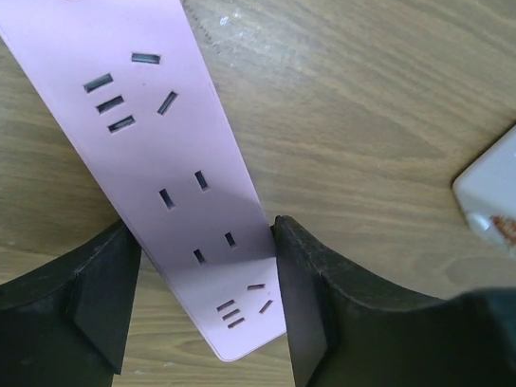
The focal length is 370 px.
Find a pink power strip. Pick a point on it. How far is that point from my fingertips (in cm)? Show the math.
Where the fingertips would meet: at (208, 223), depth ≈ 14.9 cm
Pink power strip: at (94, 26), depth ≈ 9.3 cm
Forward = object depth - fingertip depth = 9.3 - 14.9 = -5.6 cm
Right of the fingertips ≈ -2.6 cm
Down from the fingertips ≈ -5.6 cm
Total distance = √(forward² + right² + down²) = √((-5.6)² + (-2.6)² + (-5.6)²) = 8.3 cm
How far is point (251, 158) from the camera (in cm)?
15.9
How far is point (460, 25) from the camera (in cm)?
16.5
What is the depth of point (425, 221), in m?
0.214
